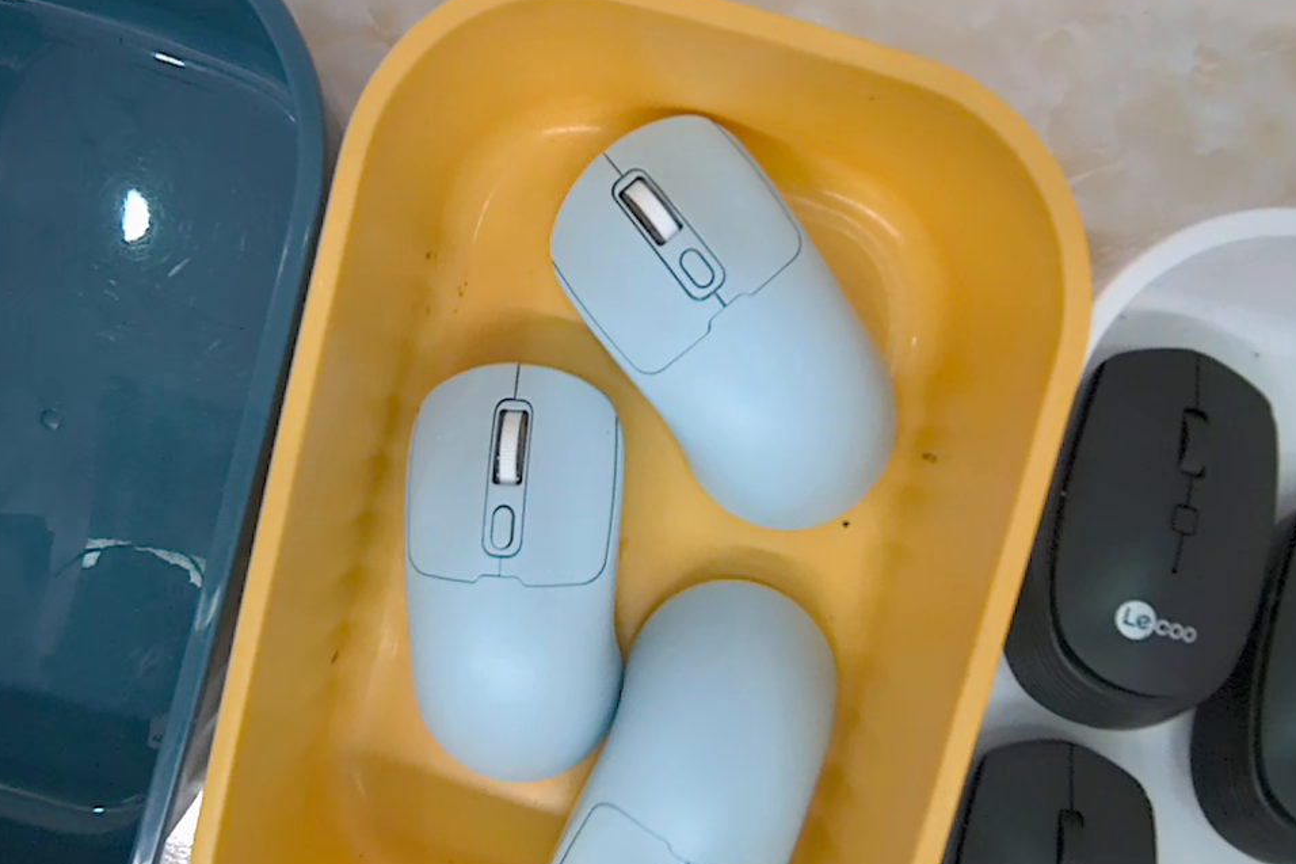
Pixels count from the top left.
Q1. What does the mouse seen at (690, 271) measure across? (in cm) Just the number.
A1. 5.4

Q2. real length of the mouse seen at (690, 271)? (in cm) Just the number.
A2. 10.6

